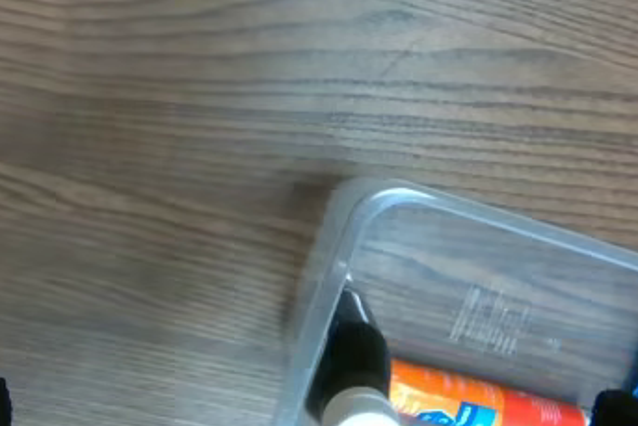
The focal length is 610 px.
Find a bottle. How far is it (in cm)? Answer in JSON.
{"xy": [359, 423], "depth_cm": 21.9}
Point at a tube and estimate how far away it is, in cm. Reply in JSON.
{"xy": [480, 413], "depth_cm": 31.6}
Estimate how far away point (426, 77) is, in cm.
31.4
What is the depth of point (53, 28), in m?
0.293
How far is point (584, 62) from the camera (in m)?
0.320
